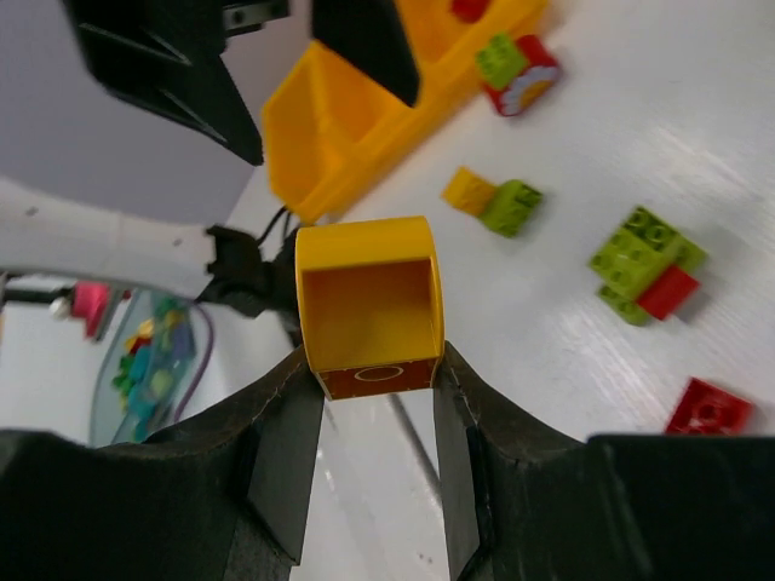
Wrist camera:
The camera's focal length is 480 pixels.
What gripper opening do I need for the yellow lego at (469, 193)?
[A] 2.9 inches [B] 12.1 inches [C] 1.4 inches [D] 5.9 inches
C
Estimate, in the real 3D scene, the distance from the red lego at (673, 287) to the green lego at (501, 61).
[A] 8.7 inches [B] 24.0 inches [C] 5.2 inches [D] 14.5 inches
A
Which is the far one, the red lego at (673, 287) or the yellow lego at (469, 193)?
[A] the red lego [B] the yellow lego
B
